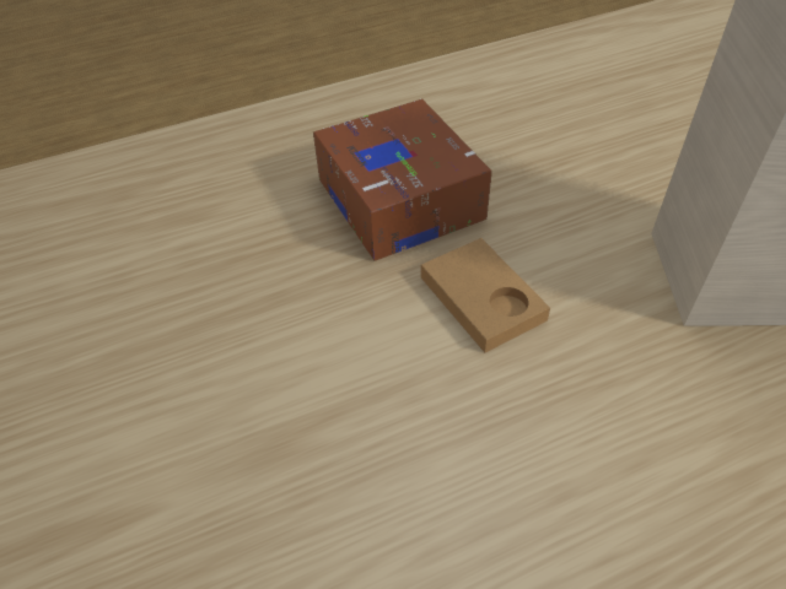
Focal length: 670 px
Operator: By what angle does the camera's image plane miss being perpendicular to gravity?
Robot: 41 degrees
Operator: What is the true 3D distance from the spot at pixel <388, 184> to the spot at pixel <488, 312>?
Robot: 120 mm
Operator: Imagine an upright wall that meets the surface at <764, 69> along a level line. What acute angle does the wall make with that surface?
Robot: 0 degrees
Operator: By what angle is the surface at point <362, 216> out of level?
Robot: 90 degrees
